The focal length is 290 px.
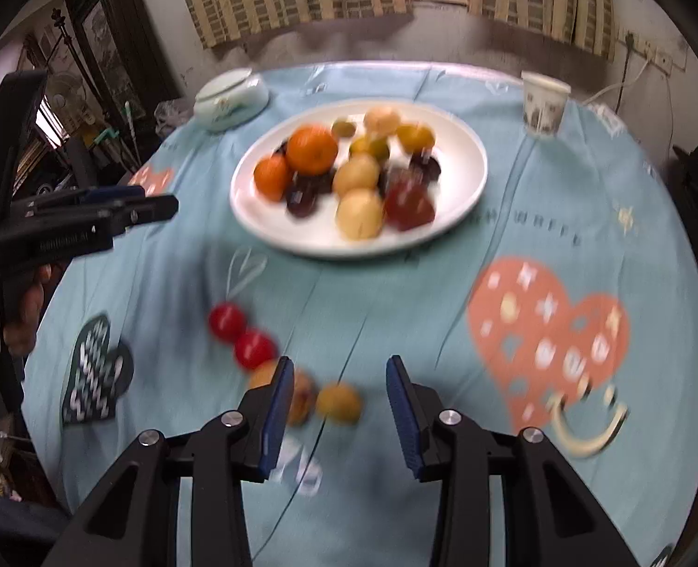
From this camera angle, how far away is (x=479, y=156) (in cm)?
23.3

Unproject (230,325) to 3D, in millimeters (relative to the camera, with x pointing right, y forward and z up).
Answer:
(-86, 195, -30)

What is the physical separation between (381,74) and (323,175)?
0.352 m

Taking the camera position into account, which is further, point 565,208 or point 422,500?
point 565,208

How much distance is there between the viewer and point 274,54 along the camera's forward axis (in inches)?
34.94

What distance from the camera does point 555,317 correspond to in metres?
0.174

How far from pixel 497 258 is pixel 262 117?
0.414 meters

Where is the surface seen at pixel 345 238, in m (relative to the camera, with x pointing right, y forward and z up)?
(-0.002, 0.221, 0.035)

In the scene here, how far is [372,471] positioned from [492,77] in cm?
61.0

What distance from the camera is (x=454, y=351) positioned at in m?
0.179

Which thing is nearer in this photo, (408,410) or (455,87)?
(408,410)

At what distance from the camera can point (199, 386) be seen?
193 millimetres

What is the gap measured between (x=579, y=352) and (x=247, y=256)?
0.287m

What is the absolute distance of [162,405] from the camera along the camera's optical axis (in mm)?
187

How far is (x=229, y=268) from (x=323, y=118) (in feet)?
0.747

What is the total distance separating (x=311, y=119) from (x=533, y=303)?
323 millimetres

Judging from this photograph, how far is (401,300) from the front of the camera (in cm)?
20.4

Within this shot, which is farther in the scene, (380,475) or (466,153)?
(466,153)

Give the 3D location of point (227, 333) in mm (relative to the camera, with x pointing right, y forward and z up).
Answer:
(-89, 194, -36)

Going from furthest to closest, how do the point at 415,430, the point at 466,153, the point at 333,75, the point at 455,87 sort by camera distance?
the point at 333,75, the point at 455,87, the point at 466,153, the point at 415,430

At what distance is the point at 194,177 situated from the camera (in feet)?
1.128

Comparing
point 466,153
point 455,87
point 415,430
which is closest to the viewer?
point 415,430

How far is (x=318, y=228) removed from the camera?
244 mm
